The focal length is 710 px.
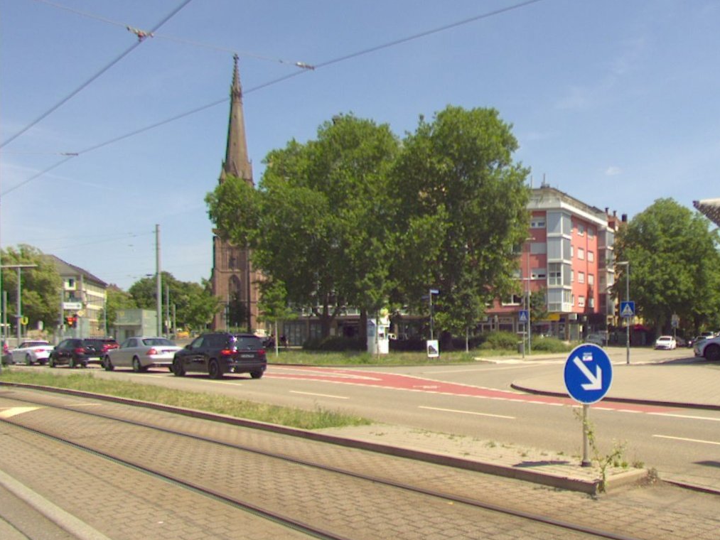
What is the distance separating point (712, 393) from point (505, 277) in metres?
39.6

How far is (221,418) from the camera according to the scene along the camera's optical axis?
12270mm

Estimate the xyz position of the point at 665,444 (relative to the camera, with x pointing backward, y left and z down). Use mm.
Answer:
(-9216, -4216, 2330)

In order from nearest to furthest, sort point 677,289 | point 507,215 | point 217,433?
1. point 217,433
2. point 507,215
3. point 677,289

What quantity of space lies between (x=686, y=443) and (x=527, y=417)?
13.7ft

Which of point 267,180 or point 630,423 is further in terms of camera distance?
point 267,180

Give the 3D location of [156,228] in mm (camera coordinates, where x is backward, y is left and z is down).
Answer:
(-60404, 16164, -3167)

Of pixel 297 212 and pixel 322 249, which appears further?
pixel 322 249

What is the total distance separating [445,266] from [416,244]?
8.12 metres

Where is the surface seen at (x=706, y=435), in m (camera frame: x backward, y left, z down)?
(-10.19, -5.32, 2.47)

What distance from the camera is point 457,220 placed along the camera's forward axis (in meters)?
55.2

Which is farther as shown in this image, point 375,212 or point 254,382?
point 375,212

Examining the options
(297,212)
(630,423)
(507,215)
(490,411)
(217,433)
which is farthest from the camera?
(297,212)

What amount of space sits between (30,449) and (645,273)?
73104 mm

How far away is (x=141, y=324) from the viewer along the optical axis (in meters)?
77.4

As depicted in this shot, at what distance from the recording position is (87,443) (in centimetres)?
1035

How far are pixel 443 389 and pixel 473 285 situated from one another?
91.1 feet

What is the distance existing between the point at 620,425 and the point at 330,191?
56030mm

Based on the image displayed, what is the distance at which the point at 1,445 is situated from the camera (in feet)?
33.9

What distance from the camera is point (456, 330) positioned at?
5251cm

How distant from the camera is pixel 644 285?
7473 cm

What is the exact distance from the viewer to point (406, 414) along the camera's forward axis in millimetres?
14032

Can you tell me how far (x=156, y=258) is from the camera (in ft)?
198
